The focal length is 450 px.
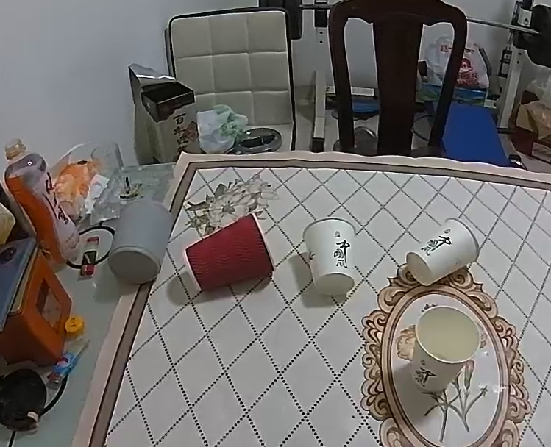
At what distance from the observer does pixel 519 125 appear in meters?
2.150

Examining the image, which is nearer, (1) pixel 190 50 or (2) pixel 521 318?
(2) pixel 521 318

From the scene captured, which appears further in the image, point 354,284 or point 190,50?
point 190,50

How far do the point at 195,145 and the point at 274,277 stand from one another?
31.59 inches

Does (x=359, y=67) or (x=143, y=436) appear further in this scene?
(x=359, y=67)

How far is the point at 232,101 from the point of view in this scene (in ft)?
5.143

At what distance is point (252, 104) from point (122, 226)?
102.9 centimetres

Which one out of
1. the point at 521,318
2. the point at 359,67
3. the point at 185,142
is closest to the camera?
the point at 521,318

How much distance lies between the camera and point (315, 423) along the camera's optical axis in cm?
47.3

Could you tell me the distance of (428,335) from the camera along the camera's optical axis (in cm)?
45.2

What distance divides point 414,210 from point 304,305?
27.2 centimetres

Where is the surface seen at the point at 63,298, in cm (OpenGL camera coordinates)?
(-31.6, -10.0, -61.5)

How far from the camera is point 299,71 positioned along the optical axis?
8.137ft

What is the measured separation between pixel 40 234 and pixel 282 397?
46.2 cm

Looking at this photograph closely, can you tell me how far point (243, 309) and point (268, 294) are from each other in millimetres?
41

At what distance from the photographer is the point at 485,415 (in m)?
0.460

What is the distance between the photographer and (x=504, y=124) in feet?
7.411

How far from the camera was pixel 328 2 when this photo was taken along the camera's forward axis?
2061 mm

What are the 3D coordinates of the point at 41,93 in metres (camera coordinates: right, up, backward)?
(-0.462, 0.287, -0.804)

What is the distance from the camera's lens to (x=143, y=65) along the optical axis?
130.2cm

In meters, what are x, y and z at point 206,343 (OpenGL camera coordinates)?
(-0.090, -0.154, -0.566)

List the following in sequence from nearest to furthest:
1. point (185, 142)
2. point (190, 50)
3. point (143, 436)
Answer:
point (143, 436) < point (185, 142) < point (190, 50)

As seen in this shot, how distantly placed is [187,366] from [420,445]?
0.302m
